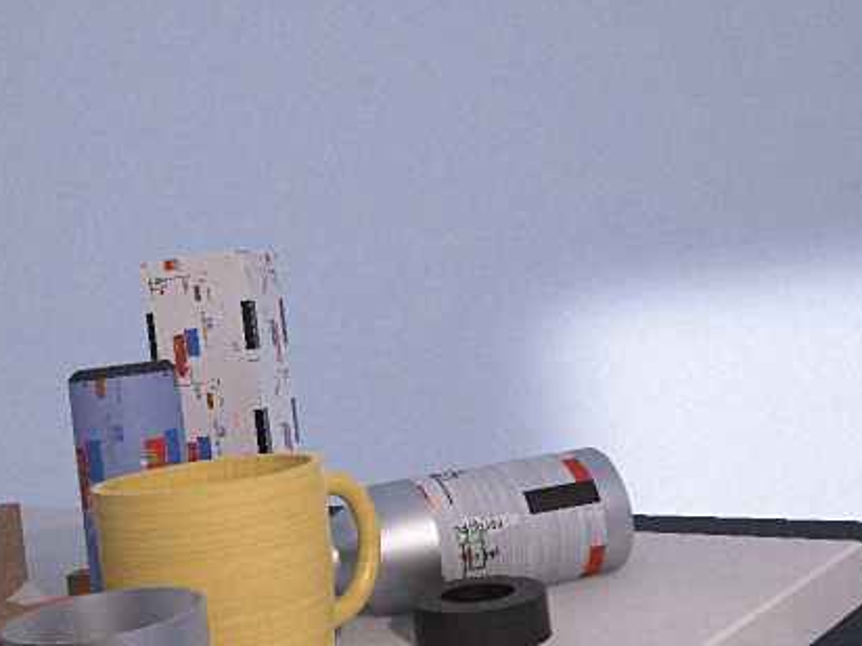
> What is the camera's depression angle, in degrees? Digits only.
1
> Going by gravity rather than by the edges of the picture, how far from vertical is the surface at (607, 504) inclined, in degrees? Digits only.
14
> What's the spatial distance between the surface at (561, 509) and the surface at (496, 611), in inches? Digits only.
3.7
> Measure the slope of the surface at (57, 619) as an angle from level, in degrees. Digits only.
89
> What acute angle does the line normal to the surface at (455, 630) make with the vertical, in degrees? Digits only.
90
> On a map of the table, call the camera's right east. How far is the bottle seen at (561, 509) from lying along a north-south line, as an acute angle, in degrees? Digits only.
68
